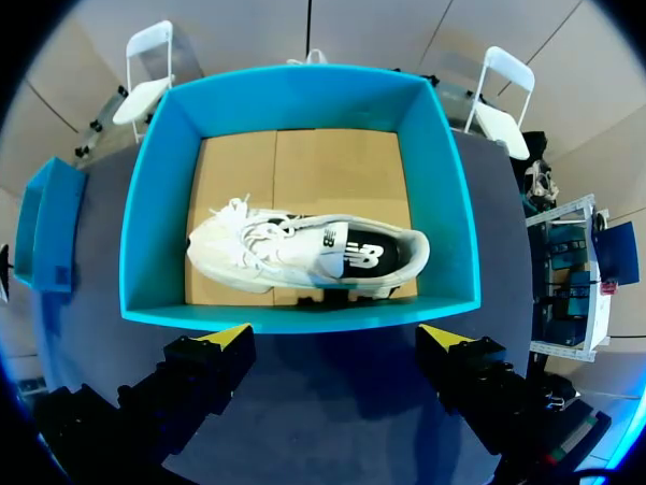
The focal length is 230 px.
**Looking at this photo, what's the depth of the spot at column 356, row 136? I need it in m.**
0.353

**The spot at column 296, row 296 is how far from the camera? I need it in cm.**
30.5

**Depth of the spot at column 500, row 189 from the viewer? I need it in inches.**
14.4

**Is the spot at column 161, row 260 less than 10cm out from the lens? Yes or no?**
no

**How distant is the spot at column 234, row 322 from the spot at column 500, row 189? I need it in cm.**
52.5

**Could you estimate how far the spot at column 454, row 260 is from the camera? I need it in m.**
0.223

